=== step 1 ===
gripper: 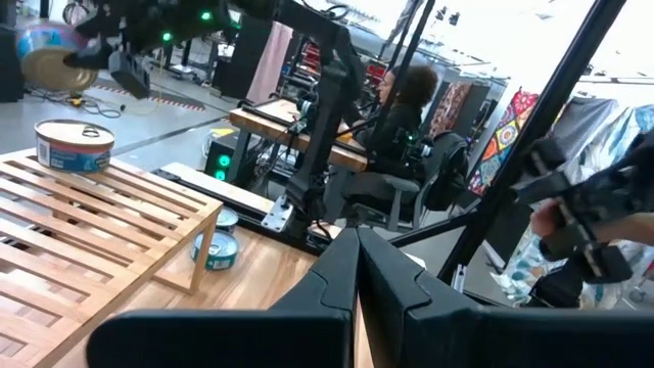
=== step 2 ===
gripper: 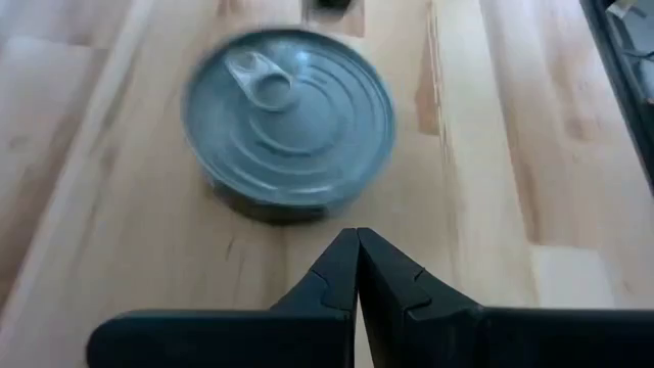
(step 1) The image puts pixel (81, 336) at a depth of 26 centimetres.
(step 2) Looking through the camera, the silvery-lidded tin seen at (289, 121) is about 14 centimetres away.
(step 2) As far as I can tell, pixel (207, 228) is 14 centimetres from the camera.
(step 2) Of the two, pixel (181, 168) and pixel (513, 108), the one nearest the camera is pixel (181, 168).
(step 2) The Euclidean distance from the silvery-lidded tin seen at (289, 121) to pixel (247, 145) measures 2 centimetres.
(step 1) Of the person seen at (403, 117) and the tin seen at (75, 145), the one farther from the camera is the person.
